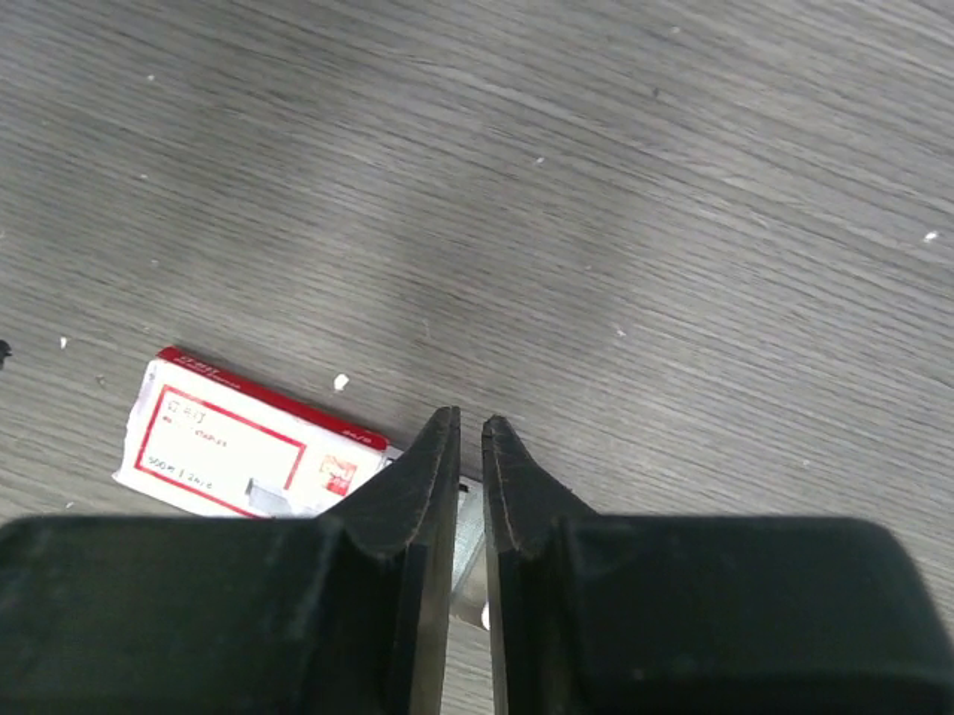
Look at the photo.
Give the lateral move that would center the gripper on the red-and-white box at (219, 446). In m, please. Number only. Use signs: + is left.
0.07
